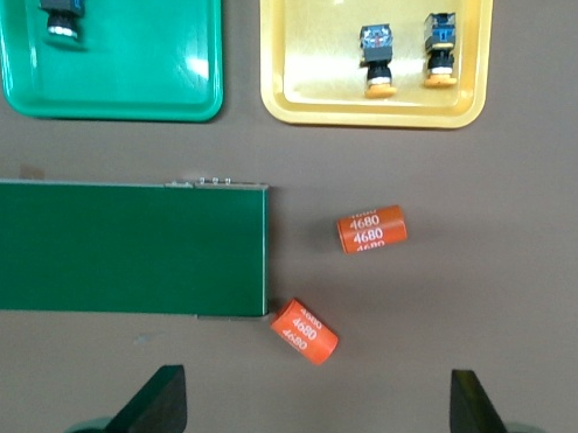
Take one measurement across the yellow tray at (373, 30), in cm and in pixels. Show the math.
Actual size ≈ 26.5 cm
Endpoints: (260, 30), (489, 30)
Size in pixels = 489 - 260 = 229 px
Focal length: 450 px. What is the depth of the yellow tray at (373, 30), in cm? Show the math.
Distance = focal length * actual size / size in pixels = 450 * 26.5 / 229 = 52.1 cm
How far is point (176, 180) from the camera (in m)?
0.569
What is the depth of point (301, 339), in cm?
56.7
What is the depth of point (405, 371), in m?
0.625
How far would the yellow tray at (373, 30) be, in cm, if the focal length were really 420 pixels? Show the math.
Distance = focal length * actual size / size in pixels = 420 * 26.5 / 229 = 48.6 cm
